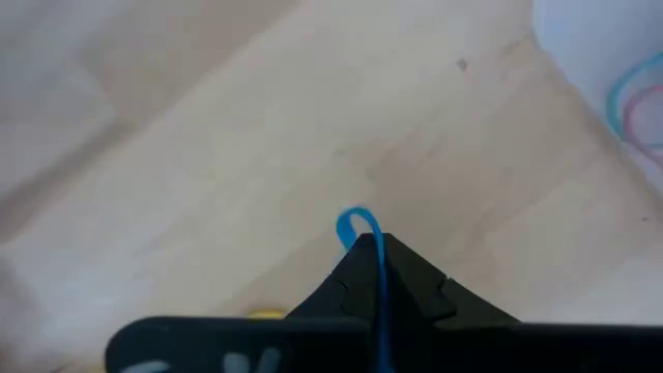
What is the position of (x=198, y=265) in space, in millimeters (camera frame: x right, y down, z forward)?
(-69, 38, 170)

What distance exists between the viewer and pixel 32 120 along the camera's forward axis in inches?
6.55

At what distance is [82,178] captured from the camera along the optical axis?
0.552ft

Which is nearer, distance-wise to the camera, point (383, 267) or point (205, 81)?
point (383, 267)

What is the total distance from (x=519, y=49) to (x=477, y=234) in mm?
87

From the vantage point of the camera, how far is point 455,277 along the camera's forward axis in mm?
163

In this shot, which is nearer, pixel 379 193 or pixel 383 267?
pixel 383 267

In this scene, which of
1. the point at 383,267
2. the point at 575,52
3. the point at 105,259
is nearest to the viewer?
the point at 383,267

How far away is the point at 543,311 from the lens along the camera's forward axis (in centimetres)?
16.3

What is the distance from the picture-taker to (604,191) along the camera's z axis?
0.15 m

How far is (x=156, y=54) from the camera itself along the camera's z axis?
0.16 metres

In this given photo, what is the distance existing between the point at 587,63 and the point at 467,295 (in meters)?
0.14

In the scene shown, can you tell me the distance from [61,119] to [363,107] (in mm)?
150

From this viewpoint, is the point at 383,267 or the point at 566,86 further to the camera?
the point at 566,86

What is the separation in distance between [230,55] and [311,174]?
0.222 ft

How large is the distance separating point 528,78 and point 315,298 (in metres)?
0.14

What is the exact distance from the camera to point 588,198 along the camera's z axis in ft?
0.51

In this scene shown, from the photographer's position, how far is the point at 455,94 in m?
0.15

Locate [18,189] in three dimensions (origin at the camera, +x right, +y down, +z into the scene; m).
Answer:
(-0.163, -0.001, 0.171)

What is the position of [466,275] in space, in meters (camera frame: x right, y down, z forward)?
(0.064, 0.041, 0.163)

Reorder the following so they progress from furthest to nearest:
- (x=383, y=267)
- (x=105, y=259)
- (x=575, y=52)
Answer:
(x=105, y=259) → (x=575, y=52) → (x=383, y=267)

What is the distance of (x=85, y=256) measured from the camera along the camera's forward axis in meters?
0.17

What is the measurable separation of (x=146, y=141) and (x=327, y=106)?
91 millimetres
